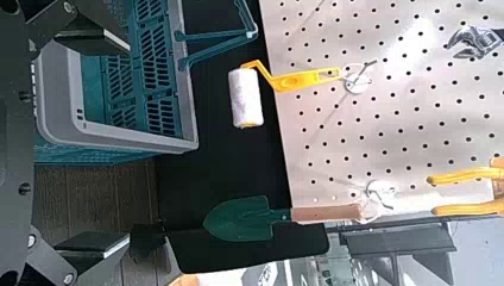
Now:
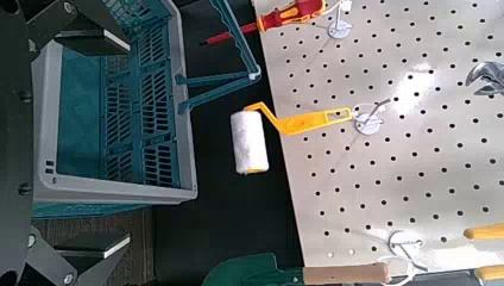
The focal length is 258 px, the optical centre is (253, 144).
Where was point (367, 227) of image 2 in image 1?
[349, 176]
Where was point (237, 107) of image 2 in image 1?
[235, 65]
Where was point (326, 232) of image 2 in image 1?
[312, 181]
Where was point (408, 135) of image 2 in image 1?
[392, 94]
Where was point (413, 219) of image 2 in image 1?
[389, 170]
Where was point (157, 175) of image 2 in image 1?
[160, 128]
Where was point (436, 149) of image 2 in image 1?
[416, 108]
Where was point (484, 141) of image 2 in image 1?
[459, 101]
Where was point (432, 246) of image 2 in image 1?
[402, 192]
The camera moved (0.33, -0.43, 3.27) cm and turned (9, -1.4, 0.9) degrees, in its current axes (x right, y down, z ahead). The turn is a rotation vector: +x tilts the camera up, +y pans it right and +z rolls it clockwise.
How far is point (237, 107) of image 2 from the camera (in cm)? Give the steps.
In image 1: (235, 65)
Lens distortion: small
With the camera's turn undone = (235, 65) rotated by (-9, 1.4, -0.9) degrees = (241, 108)
Shift in x = 241 - 237 = 4 px, too small to triangulate
Depth ≈ 47.6 cm
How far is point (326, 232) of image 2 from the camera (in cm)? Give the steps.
In image 1: (312, 181)
Lens distortion: small
With the camera's turn undone = (312, 181) rotated by (-9, 1.4, -0.9) degrees = (322, 223)
Shift in y = 223 - 232 = -9 px, too small to triangulate
Depth ≈ 37.6 cm
